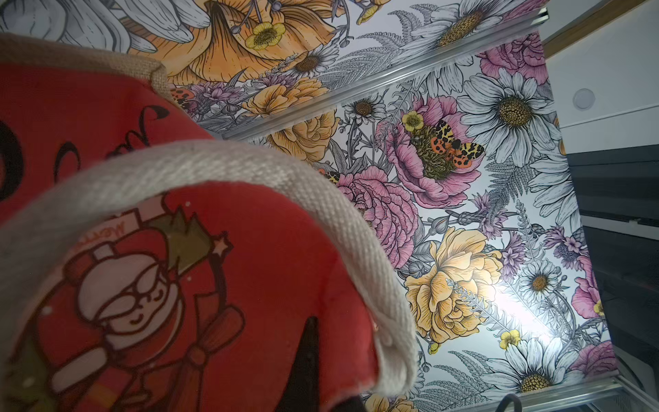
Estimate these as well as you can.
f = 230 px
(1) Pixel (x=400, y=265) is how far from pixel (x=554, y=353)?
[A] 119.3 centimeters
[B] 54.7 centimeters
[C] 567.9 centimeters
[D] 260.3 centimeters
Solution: B
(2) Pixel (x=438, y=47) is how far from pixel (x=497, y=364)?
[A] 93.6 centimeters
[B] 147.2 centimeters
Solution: A
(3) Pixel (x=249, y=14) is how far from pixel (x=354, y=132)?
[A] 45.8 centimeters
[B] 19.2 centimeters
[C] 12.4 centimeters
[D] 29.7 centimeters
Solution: A
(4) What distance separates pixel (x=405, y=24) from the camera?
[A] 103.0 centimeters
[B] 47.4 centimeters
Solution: B
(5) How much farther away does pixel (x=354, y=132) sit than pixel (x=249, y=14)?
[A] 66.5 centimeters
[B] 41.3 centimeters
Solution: B
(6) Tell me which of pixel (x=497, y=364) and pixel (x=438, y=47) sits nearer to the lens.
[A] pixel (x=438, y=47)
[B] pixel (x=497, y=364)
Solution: A
